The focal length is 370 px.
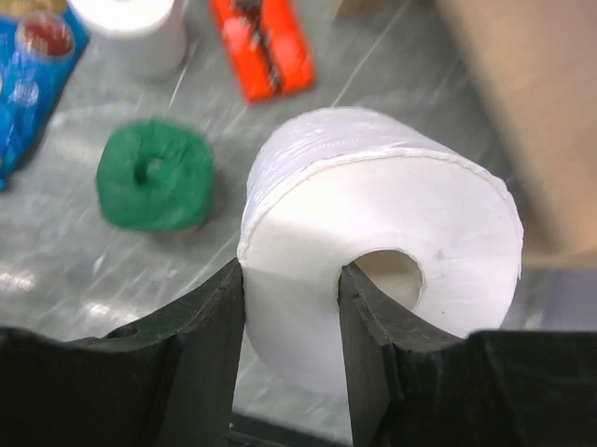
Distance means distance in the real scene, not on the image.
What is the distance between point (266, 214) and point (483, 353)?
0.10m

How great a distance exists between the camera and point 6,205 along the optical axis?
428mm

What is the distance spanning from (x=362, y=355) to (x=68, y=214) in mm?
473

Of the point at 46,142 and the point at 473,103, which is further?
the point at 473,103

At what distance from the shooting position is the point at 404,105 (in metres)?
0.54

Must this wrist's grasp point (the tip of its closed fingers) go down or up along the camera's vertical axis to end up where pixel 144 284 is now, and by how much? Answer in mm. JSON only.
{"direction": "down", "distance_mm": 59}

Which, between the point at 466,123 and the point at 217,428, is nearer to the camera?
the point at 217,428

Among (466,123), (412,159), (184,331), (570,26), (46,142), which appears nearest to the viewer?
(184,331)

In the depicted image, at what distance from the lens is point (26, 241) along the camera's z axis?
0.43 metres

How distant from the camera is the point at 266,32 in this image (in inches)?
19.31

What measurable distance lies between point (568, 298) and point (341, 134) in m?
0.58

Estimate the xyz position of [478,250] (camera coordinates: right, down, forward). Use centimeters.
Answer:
(6.6, 1.1, 14.0)

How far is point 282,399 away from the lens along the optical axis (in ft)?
1.54

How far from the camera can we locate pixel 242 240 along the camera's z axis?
0.13m

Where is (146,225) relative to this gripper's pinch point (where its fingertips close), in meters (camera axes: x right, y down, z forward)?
(-0.146, -0.014, 0.198)

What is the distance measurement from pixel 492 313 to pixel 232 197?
376 millimetres

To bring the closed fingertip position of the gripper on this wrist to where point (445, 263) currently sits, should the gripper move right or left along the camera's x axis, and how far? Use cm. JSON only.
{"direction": "right", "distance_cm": 5.9}

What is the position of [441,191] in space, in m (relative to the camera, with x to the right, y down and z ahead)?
(0.048, -0.011, 0.130)

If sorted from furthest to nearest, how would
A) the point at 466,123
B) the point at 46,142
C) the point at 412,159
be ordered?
the point at 466,123
the point at 46,142
the point at 412,159

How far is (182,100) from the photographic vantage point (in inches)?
18.71

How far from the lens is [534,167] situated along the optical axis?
0.32 m

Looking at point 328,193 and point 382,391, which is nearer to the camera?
point 382,391

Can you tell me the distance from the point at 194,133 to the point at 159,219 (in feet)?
0.30

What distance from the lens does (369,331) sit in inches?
3.00

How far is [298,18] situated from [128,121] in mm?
274

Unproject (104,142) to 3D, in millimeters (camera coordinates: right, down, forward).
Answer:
(-250, -98, 453)

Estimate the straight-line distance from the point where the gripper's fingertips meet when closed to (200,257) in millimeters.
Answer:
341
